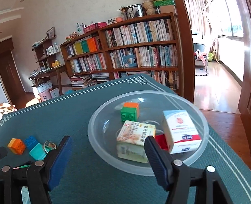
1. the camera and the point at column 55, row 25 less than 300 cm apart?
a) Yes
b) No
a
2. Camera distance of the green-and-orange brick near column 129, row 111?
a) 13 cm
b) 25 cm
b
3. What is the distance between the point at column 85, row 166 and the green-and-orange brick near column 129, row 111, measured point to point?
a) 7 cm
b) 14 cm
b
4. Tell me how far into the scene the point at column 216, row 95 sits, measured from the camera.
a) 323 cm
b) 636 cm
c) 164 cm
c
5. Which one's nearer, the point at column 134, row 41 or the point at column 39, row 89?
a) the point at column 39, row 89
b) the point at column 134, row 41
b
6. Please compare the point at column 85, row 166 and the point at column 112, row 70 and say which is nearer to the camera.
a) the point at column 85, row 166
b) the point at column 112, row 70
a
